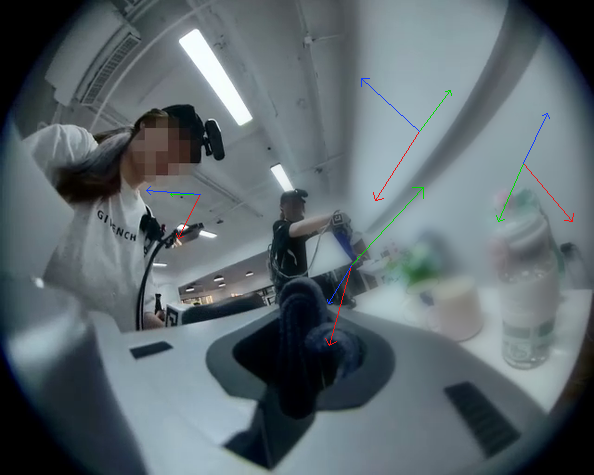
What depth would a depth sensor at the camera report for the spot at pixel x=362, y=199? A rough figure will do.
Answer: Maybe 10ft.
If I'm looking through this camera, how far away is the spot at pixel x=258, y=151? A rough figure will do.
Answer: Roughly 9ft.
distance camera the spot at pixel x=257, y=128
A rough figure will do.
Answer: The spot at pixel x=257, y=128 sits about 7ft away.
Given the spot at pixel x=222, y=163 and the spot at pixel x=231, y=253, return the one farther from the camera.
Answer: the spot at pixel x=231, y=253
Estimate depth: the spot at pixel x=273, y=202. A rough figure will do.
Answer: 15ft or so.
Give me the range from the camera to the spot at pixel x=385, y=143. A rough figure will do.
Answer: About 5ft.
